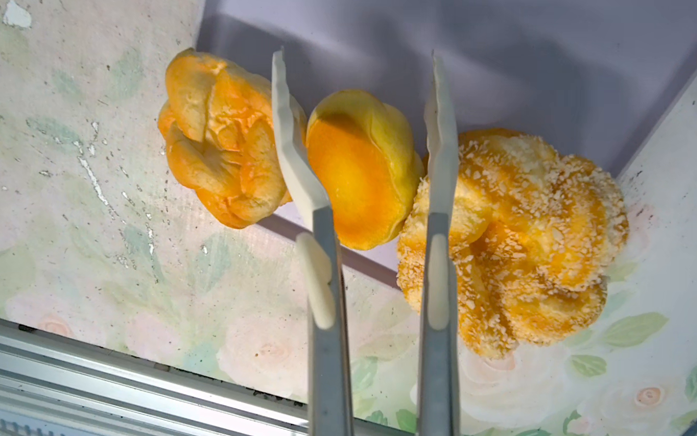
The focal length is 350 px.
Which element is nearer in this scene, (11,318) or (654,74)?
(654,74)

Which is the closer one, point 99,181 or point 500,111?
point 500,111

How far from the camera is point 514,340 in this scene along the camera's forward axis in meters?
0.20

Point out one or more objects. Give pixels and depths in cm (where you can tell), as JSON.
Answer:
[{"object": "lavender tray", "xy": [465, 5], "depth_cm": 21.5}, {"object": "knotted bun", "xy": [222, 139], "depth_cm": 21.1}, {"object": "smooth bun", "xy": [357, 167], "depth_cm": 19.2}, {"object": "sugar-speckled twist", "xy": [519, 232]}]

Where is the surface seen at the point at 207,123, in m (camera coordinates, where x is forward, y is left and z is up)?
(0.209, 0.076, 0.046)

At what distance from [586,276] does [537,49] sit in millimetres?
131

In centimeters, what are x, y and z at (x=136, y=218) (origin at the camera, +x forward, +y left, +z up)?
(28.0, 15.6, -0.3)

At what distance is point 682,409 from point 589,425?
0.282ft

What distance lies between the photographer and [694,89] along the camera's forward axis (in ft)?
0.71

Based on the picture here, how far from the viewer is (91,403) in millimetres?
344

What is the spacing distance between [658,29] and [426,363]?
250 millimetres

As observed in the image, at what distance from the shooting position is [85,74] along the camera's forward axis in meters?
0.25

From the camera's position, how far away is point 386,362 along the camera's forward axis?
0.986ft

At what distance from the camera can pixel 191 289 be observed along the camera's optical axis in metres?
0.30

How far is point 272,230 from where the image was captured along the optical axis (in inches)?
10.17

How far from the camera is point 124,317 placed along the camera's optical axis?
0.31 metres

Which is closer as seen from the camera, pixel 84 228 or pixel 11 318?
pixel 84 228

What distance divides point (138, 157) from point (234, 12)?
0.11m
